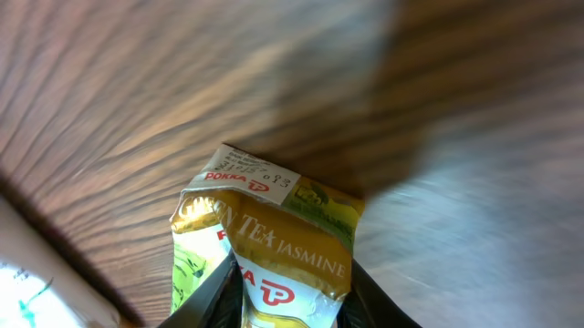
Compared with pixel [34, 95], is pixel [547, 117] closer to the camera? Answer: yes
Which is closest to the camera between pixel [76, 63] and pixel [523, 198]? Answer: pixel [523, 198]
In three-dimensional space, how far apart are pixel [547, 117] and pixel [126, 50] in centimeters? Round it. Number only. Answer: 12
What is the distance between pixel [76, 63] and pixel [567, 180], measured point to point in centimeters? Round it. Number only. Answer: 16
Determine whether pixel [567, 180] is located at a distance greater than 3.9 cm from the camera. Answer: yes
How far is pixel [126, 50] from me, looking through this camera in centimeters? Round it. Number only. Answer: 10
